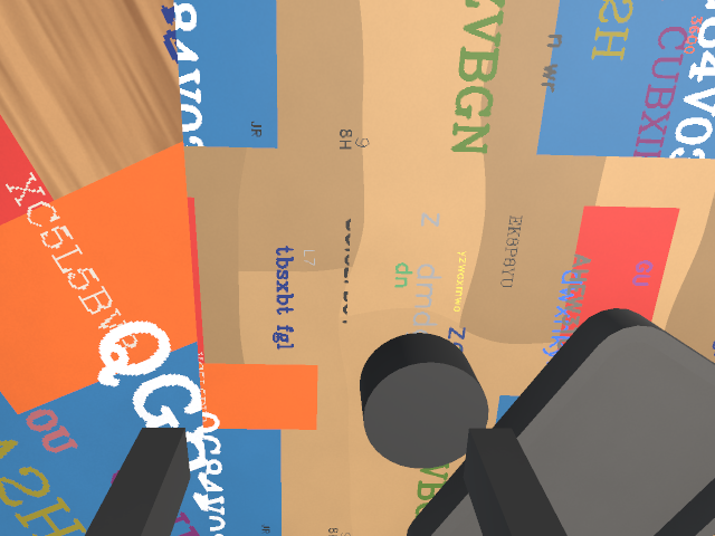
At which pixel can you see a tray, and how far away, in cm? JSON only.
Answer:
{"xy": [635, 438], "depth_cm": 19.6}

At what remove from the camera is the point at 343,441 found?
0.193m

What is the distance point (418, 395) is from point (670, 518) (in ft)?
0.418

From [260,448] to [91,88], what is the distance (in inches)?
5.27

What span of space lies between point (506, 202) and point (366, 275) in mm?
50

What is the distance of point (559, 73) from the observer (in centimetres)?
15.5

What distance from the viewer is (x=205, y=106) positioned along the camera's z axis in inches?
5.96

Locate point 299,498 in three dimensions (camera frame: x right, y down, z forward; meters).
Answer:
(-0.022, 0.089, 0.201)

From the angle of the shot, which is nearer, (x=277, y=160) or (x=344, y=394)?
(x=277, y=160)

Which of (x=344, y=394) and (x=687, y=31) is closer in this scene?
(x=687, y=31)

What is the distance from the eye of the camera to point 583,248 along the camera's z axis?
17.3cm

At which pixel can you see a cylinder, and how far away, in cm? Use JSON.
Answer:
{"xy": [420, 401], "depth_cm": 16.6}

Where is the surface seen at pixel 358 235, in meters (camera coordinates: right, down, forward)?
(0.000, -0.011, 0.167)

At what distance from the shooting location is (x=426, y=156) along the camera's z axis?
16.0 centimetres

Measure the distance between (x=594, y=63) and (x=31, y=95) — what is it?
0.538ft

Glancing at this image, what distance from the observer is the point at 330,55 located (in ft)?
0.489

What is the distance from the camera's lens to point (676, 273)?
0.584ft

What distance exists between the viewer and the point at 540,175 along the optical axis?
164mm
